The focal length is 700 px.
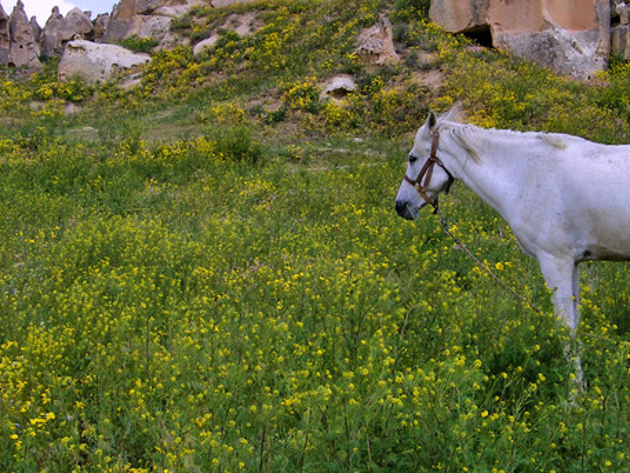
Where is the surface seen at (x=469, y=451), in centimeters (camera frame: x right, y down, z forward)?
(68, 94, 318)

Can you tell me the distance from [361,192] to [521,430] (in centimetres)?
675

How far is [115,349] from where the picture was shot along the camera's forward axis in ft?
15.5

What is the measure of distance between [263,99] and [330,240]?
11.7m

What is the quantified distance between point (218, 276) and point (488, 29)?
613 inches

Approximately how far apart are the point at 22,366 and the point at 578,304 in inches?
150

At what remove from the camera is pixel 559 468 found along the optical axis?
3415 millimetres

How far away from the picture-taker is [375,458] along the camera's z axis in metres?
3.25

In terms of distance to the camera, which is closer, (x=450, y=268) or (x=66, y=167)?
(x=450, y=268)

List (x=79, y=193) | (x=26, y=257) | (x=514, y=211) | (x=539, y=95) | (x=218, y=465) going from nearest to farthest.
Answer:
(x=218, y=465)
(x=514, y=211)
(x=26, y=257)
(x=79, y=193)
(x=539, y=95)

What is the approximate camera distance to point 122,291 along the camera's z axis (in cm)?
587

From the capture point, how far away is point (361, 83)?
1821 cm

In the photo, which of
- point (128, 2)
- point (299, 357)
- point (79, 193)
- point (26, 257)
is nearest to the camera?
point (299, 357)

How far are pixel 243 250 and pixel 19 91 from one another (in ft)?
60.5

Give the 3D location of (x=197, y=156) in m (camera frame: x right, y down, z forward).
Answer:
(-2.16, -1.49, 12.77)

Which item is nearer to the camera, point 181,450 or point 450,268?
point 181,450

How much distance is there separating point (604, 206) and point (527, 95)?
1149 cm

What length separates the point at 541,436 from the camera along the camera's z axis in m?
3.56

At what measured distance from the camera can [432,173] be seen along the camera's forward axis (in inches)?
235

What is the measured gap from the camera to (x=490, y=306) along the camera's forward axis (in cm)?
500

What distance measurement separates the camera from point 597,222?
4853mm

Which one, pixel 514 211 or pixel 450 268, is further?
pixel 450 268

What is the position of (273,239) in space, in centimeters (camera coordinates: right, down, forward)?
(-46, 2, 768)
